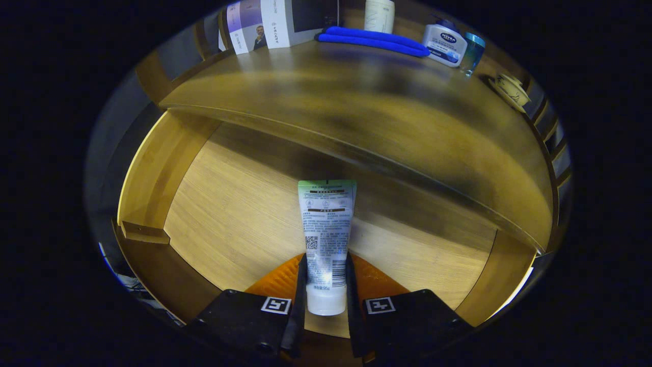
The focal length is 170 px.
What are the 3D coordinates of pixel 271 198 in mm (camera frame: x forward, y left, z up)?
(182, 66, -11)

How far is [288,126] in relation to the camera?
0.07m

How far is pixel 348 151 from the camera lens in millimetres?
68

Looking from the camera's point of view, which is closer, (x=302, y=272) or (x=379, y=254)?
(x=302, y=272)

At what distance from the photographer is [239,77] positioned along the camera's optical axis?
0.09 meters

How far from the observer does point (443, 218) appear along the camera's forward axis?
16.8 cm

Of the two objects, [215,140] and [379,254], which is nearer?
[379,254]

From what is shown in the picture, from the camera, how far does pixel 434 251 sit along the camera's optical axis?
157mm

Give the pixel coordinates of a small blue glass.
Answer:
[473,51]

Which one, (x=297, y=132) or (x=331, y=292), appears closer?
(x=297, y=132)

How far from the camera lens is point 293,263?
12.1cm

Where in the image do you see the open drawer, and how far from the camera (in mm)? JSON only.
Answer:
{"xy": [240, 214], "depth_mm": 176}

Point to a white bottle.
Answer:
(380, 15)

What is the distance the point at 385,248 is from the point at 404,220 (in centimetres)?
4.2

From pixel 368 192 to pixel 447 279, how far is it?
172 millimetres

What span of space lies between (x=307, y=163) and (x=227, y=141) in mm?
140

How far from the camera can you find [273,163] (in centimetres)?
19.7

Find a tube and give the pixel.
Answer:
(326,239)

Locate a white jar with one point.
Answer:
(444, 45)

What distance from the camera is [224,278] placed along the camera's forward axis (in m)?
0.15

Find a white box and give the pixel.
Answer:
(285, 23)

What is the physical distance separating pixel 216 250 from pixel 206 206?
6.9 centimetres

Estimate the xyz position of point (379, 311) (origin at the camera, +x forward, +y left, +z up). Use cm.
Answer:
(5.4, -2.3, -6.3)
